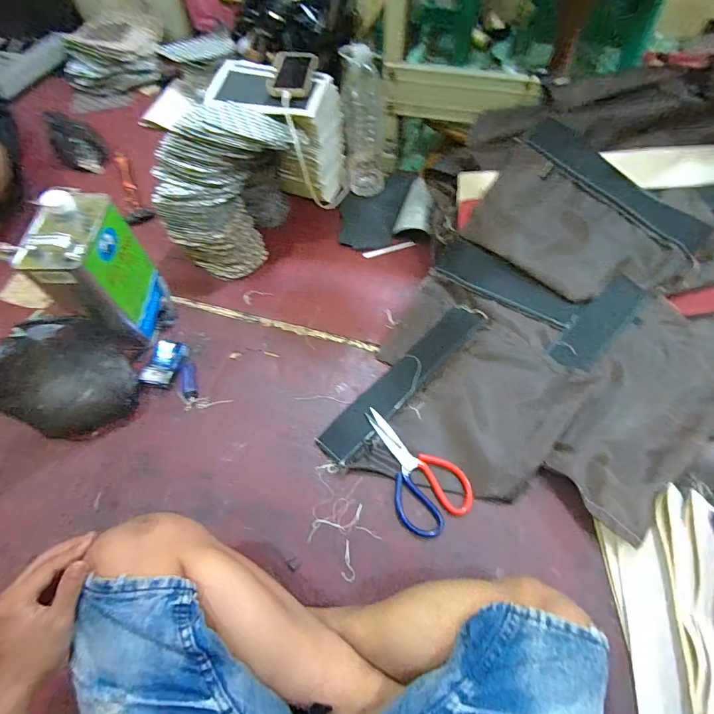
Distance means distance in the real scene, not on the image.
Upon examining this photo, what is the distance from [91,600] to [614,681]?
0.692 metres

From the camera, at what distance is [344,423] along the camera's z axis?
0.711 m

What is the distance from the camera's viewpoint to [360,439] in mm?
695

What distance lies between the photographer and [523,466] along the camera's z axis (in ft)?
2.154

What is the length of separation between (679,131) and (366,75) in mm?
680

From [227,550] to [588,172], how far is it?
3.334ft

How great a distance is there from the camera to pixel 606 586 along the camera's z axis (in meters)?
0.604

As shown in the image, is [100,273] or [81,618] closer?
[81,618]

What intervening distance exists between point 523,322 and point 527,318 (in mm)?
13

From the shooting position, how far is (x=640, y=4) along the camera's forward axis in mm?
1141

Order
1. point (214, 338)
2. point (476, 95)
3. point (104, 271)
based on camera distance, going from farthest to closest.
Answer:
point (476, 95) → point (214, 338) → point (104, 271)

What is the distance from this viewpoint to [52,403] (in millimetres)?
679

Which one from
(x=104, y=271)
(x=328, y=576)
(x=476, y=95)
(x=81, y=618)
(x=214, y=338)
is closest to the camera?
(x=81, y=618)

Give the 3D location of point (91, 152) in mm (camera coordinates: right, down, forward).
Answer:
(-761, -586, 1120)

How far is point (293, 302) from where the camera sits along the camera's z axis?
88.3cm

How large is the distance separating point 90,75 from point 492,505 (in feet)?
5.924

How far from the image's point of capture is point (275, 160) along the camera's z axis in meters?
0.883

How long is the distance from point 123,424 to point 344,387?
1.427 ft

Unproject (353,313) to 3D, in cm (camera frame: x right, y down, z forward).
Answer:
(-0.8, -9.8, 87.7)

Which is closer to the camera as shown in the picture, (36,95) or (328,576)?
(328,576)

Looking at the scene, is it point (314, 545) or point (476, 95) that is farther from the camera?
point (476, 95)

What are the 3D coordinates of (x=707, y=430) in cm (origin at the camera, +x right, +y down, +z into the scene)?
(60.7, 12.8, 67.5)

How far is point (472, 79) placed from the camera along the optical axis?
2.918 ft
